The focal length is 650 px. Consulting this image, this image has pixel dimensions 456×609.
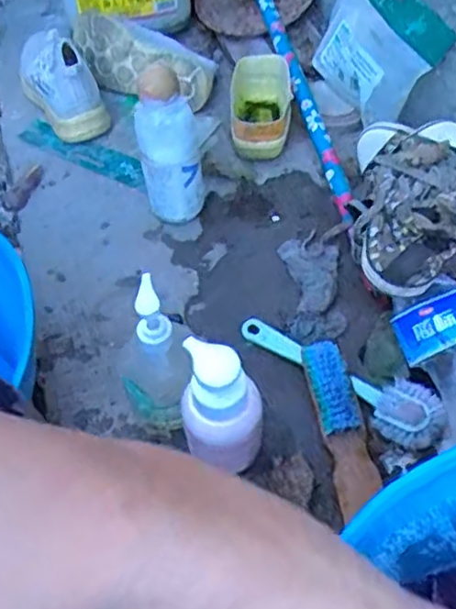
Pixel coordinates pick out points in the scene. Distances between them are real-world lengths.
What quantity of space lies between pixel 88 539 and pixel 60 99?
0.79 meters

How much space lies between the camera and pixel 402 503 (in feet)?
1.39

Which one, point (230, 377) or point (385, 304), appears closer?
point (230, 377)

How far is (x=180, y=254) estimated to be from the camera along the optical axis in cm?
77.0

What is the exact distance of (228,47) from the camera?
0.98m

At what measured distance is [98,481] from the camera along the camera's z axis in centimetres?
20.6

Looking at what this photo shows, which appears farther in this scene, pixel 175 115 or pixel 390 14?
pixel 390 14

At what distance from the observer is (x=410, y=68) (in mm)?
759

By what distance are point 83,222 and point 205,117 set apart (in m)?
0.23

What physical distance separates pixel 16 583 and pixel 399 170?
0.57 m

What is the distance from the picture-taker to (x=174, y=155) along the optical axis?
707 millimetres

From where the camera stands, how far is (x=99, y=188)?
836mm

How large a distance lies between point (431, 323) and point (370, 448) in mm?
131

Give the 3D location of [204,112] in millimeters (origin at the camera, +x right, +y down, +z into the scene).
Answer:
(-34, -273, 914)

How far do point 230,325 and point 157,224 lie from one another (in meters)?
0.17

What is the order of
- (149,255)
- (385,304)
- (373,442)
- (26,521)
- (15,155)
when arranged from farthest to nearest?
1. (15,155)
2. (149,255)
3. (385,304)
4. (373,442)
5. (26,521)

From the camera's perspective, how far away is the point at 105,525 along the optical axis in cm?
19.8

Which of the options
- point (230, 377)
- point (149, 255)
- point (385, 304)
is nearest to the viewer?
point (230, 377)

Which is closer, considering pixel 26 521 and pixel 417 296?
pixel 26 521

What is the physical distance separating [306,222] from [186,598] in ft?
2.02

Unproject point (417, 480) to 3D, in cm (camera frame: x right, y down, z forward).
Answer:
(11.8, 10.9, 41.2)

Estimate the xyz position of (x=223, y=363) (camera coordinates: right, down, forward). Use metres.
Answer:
(-0.003, 0.044, 0.492)

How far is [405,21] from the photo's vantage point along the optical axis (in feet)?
2.51
